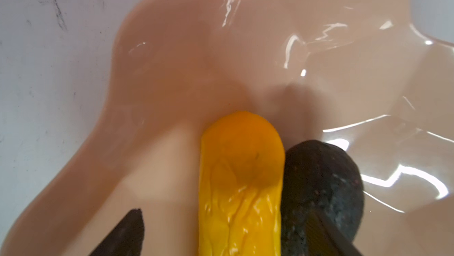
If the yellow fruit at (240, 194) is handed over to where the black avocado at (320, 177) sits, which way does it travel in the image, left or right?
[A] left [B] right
B

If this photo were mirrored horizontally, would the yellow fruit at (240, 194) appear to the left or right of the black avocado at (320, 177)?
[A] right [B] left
A

